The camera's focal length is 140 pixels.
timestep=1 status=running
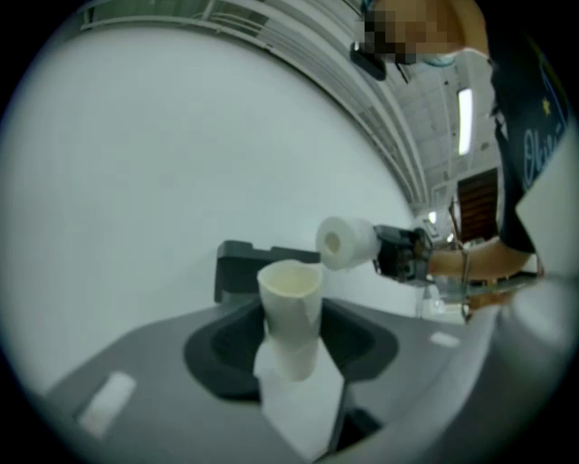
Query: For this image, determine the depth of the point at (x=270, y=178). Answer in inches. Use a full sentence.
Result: The distance between the lens and the point at (x=270, y=178) is 12.9 inches.
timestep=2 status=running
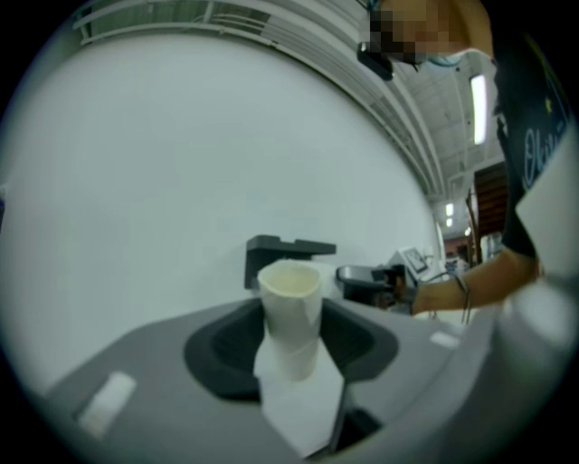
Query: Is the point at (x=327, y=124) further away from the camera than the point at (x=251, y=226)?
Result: Yes
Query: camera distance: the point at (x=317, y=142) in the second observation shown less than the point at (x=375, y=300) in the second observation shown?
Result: No
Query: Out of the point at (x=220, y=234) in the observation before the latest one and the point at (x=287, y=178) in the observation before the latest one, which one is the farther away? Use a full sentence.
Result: Between the point at (x=220, y=234) in the observation before the latest one and the point at (x=287, y=178) in the observation before the latest one, the object deeper in the scene is the point at (x=287, y=178) in the observation before the latest one.
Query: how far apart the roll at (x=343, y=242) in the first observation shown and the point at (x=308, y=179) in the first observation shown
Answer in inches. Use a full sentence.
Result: A string stretched from the roll at (x=343, y=242) in the first observation shown to the point at (x=308, y=179) in the first observation shown would measure 10.9 inches.
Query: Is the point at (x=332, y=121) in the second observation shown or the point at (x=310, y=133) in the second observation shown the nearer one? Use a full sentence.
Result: Between the point at (x=310, y=133) in the second observation shown and the point at (x=332, y=121) in the second observation shown, the nearer to the camera turns out to be the point at (x=310, y=133) in the second observation shown.
